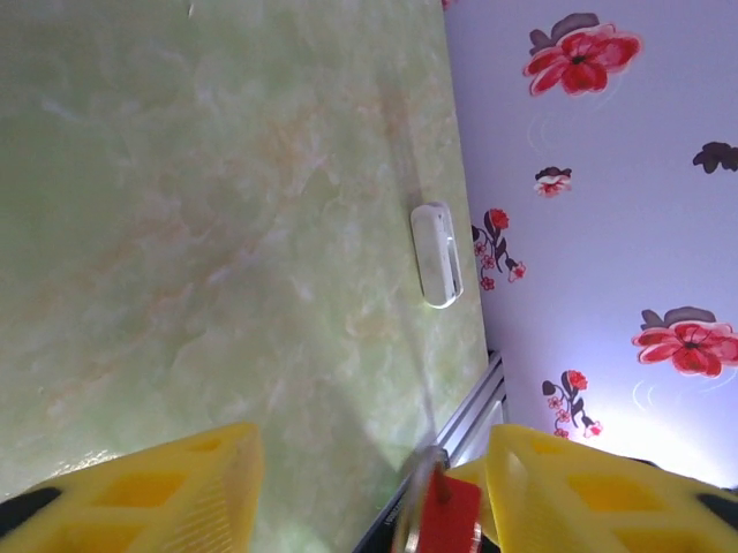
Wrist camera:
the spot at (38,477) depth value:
186 mm.
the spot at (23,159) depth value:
183 mm.
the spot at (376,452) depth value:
392 mm.
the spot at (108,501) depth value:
65 mm.
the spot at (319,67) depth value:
339 mm.
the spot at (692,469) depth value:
577 mm.
